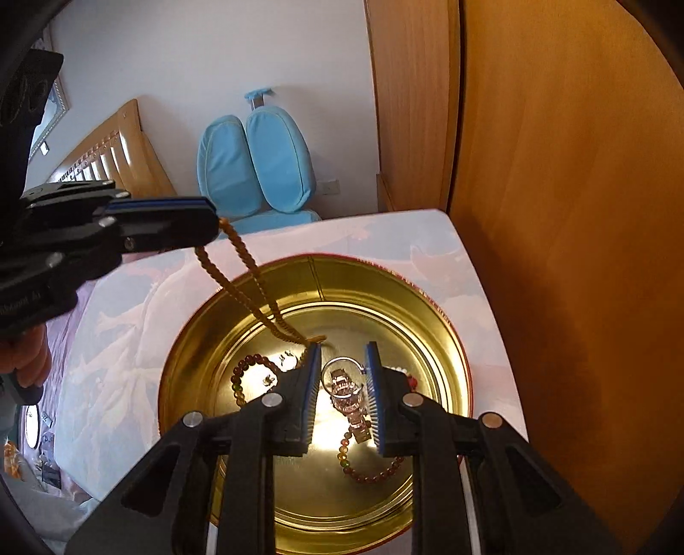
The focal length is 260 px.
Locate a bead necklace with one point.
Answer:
(248, 265)

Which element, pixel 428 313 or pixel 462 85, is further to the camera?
pixel 462 85

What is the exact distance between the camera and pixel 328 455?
0.212 meters

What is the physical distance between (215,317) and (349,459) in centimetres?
19.9

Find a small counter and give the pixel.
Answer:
(406,239)

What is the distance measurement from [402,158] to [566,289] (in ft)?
2.193

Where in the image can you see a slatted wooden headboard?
(111,158)

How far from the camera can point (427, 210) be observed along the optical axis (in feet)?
1.341

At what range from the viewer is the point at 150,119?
793 millimetres

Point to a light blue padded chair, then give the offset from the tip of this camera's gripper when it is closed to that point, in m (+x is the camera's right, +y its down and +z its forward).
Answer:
[257, 171], offset (-0.317, -0.441, 0.713)

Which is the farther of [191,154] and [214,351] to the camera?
[191,154]

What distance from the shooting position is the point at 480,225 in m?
0.393

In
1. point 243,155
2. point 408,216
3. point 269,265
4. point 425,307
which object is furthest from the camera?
point 243,155

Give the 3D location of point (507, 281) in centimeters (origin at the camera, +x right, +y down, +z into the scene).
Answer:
(23.9, -0.3, 33.1)

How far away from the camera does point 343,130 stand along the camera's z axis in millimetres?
1037

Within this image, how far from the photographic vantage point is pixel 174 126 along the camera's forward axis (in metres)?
0.861

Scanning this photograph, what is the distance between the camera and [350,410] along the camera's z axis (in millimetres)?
231

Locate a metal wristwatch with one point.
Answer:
(346, 397)

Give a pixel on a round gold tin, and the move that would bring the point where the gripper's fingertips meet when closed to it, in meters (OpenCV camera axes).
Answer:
[428,308], offset (0.072, -0.015, 0.092)

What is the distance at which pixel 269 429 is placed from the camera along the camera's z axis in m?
0.069

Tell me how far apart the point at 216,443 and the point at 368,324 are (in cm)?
23.9

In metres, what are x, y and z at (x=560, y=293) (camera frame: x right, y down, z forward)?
(0.236, 0.011, 0.214)

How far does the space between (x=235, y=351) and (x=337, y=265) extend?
15.9 centimetres
